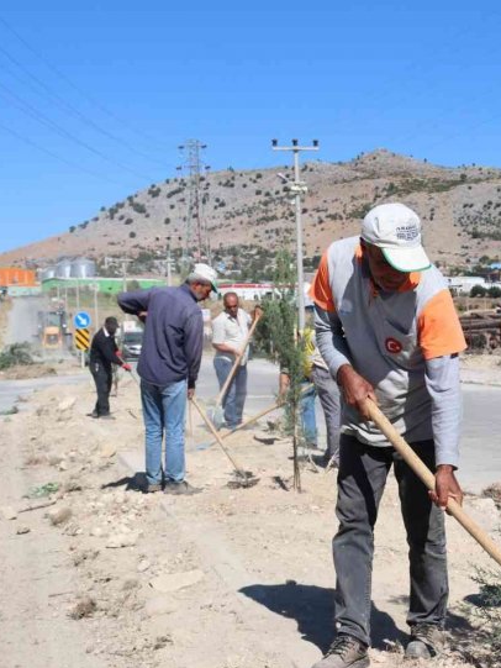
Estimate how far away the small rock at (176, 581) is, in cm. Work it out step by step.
Endpoints: (149, 584), (203, 576)
Physical size ≈ 31.5 cm
Apparent size = √((203 − 149)² + (584 − 576)²) = 55 px
Focal length ≈ 960 px
Depth = focal length × physical size / apparent size = 960 × 31.5 / 55 = 549.8 cm
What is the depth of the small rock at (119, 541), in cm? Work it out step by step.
Endpoints: (105, 543), (137, 538)
Physical size ≈ 22.9 cm
Apparent size = √((137 − 105)² + (543 − 538)²) = 32 px
Depth = focal length × physical size / apparent size = 960 × 22.9 / 32 = 687.0 cm
